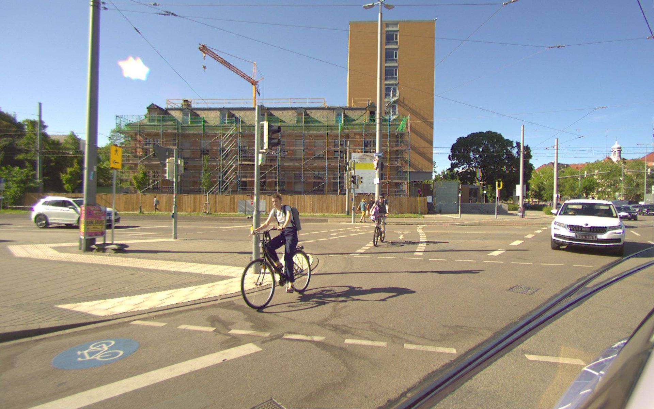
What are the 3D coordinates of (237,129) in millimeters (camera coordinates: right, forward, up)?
(-11357, 45407, 9223)

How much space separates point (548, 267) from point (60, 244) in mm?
13952

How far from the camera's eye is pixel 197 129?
45711 millimetres

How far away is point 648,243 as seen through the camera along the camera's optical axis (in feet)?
41.1

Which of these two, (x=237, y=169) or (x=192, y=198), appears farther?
(x=237, y=169)

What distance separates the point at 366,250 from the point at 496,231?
8.28 meters

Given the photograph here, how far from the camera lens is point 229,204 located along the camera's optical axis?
128 ft

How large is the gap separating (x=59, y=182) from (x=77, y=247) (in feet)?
145

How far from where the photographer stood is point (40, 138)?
42269mm

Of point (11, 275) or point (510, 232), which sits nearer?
point (11, 275)

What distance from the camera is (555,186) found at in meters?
55.9

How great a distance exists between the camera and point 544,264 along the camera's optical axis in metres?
8.19

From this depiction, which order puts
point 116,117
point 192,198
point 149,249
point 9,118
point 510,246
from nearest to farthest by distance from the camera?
point 149,249, point 510,246, point 192,198, point 116,117, point 9,118

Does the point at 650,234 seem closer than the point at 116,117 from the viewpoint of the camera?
Yes

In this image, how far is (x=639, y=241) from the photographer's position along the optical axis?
12994 mm

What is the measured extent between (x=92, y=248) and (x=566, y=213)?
48.5ft

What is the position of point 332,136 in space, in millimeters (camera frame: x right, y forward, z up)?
(1274, 44470, 8066)

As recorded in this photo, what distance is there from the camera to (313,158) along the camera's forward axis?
1742 inches

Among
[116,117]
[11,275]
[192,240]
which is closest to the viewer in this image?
[11,275]

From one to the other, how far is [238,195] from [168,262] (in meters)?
31.6

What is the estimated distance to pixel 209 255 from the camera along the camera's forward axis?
9.10 meters

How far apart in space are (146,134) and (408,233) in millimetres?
41935

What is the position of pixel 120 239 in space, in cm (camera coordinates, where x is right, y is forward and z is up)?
(-771, 1288, -141)
